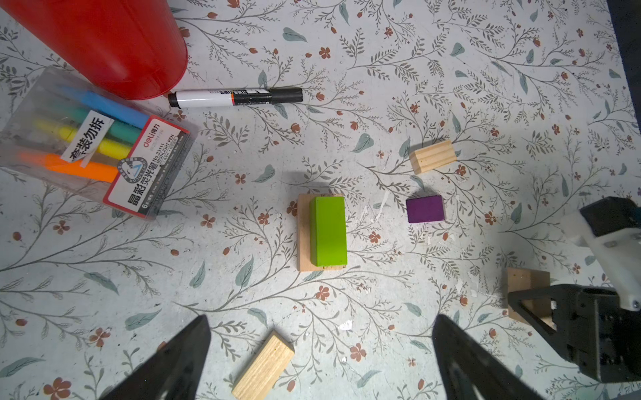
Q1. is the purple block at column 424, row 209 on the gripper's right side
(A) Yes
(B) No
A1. A

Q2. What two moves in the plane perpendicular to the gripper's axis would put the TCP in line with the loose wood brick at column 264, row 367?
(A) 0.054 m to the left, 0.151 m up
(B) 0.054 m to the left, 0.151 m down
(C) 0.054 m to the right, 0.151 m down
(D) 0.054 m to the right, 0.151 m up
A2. B

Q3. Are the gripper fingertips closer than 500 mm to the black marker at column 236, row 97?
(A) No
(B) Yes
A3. B

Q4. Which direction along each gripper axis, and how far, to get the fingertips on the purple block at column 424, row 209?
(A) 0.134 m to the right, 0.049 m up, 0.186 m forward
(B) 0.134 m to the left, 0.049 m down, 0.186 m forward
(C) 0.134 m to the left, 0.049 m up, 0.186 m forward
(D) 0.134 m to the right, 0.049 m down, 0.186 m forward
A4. D

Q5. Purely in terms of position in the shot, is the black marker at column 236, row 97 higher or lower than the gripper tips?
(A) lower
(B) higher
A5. B

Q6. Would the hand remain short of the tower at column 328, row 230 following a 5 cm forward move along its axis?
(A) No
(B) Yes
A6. B

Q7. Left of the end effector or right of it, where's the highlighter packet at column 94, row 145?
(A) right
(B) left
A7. B

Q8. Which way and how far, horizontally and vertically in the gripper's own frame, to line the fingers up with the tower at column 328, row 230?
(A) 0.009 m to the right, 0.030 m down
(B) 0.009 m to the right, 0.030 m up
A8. A

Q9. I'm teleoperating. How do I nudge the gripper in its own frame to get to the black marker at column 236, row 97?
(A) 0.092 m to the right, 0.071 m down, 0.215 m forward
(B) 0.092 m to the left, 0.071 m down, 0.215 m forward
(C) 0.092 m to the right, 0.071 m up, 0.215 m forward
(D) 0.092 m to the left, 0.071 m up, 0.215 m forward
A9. D

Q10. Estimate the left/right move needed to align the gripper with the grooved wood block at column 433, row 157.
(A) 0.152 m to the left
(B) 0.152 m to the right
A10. B

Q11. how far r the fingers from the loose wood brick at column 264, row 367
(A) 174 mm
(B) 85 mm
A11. A

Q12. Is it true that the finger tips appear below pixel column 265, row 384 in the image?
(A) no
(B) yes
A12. A

